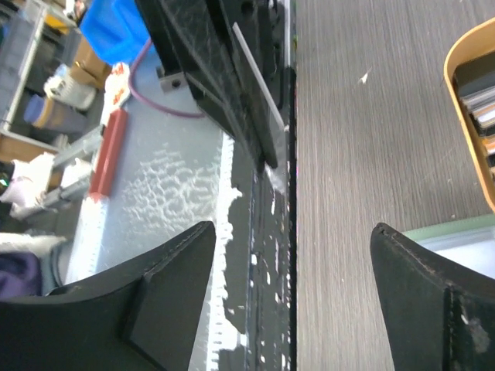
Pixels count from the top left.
The gap from the gripper tips to the card located at (264,85) is around 0.08 m.
Aligning the TCP with the oval tan tray located at (468,46) requires a shift to the right.
The oval tan tray located at (468,46) lies ahead of the gripper tips, along the gripper axis, by 0.21 m.
